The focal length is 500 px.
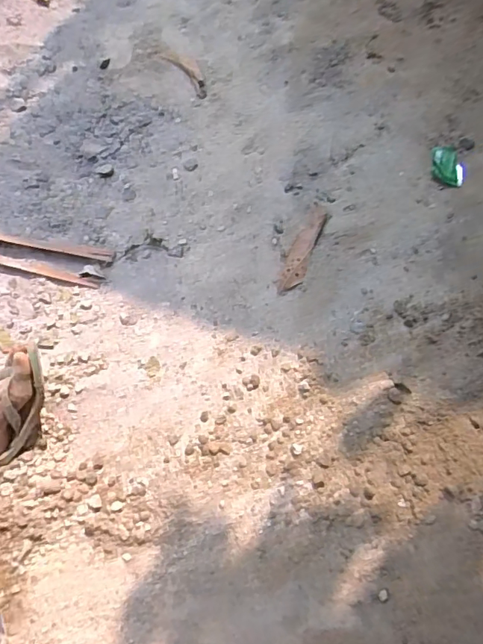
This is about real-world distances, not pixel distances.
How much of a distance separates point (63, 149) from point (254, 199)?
0.49 meters

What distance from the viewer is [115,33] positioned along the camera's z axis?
136.7 centimetres

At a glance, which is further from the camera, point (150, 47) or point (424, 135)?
point (150, 47)

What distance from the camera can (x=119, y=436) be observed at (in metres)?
0.94

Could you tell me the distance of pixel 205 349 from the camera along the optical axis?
100.9 centimetres

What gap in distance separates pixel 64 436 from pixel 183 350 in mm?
283

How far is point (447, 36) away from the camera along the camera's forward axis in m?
1.33

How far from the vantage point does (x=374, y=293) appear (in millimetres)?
1012

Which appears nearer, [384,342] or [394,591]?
[394,591]

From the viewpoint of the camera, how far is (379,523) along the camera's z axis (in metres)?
0.86

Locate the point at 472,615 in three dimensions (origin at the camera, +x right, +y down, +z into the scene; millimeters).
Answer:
(376, 477, 806)

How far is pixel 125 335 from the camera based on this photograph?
103.9 centimetres

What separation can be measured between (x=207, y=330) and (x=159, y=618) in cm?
52.7

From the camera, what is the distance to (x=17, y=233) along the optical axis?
1127 millimetres

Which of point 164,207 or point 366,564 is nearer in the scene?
point 366,564

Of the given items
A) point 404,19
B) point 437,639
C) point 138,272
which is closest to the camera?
point 437,639

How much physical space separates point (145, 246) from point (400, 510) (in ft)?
2.44

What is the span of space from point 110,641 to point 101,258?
0.74 metres

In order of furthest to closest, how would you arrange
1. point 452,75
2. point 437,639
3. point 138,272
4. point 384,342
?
point 452,75 → point 138,272 → point 384,342 → point 437,639

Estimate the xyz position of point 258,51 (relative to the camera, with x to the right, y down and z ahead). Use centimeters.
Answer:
(4.6, -72.8, 135.4)

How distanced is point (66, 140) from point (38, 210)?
0.21 m

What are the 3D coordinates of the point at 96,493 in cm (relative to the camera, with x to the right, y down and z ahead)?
(-26.6, 31.5, 90.8)

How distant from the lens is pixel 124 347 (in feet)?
3.38
